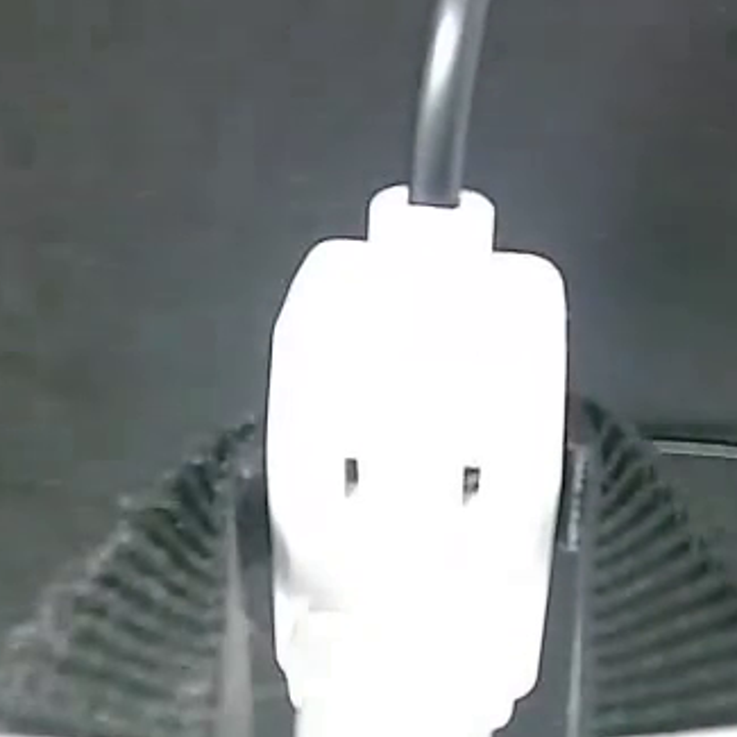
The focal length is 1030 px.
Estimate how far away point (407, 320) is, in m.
0.12
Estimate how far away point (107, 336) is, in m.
0.19
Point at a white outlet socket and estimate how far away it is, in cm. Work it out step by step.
Position in the image: (416, 454)
Edges: (269, 520), (554, 527)
Size in pixels = √((554 - 269)² + (527 - 520)²) = 285 px
Actual size ≈ 3.3 cm
Distance from the camera = focal length × actual size / size in pixels = 1030 × 3.3 / 285 = 11.9 cm
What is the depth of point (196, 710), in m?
0.09
